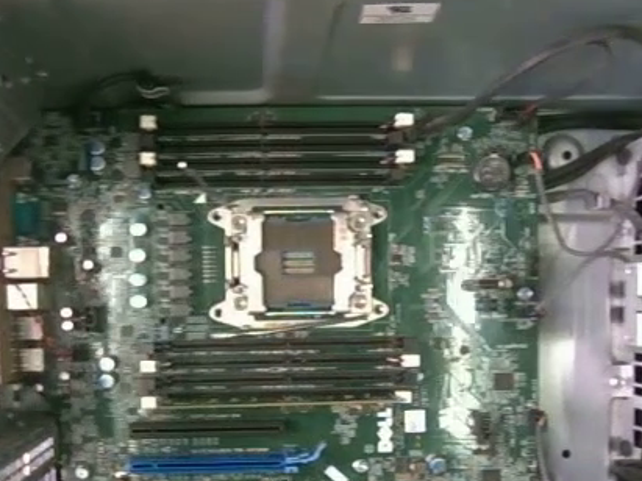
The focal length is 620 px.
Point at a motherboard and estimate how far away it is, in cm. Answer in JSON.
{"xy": [285, 295], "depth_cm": 35.7}
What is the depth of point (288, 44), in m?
0.277
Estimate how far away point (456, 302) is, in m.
0.362
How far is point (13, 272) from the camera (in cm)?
32.8
